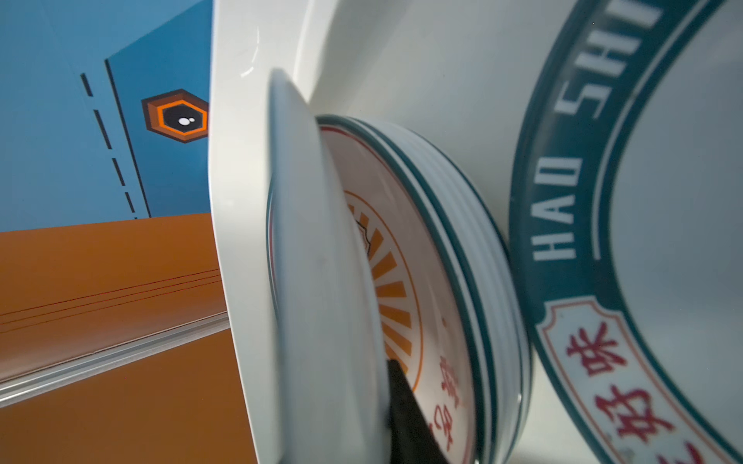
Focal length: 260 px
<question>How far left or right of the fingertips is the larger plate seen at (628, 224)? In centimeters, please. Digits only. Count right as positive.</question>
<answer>+7.6</answer>
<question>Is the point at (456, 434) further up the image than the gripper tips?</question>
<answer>no</answer>
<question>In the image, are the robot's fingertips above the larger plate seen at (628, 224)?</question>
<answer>no</answer>
